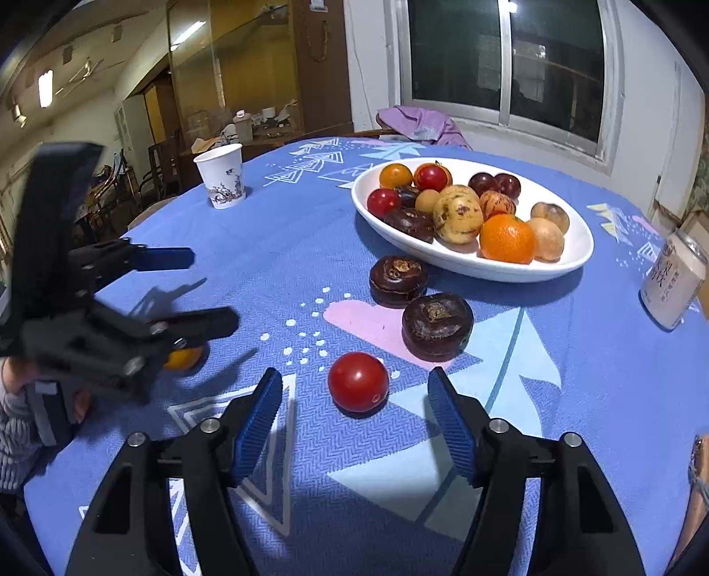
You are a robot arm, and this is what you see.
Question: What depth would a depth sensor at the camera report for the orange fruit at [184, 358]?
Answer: 5.8 in.

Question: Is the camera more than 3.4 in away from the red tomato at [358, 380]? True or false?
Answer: True.

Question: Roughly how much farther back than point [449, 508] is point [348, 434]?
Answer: 1.3 in.

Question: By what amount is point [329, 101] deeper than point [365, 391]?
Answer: 38.0 in.

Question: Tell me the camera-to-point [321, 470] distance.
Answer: 4.5 in.

